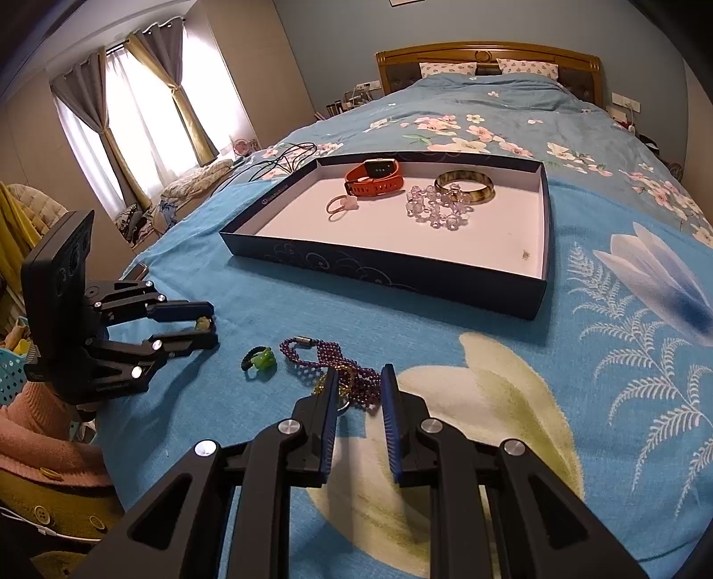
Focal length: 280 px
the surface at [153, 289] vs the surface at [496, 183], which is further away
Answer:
The surface at [496, 183]
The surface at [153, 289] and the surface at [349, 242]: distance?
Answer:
188 mm
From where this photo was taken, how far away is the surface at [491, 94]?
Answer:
1047 mm
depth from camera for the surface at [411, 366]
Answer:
142 mm
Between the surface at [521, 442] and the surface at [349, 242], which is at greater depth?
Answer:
The surface at [349, 242]
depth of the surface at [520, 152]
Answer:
465 mm
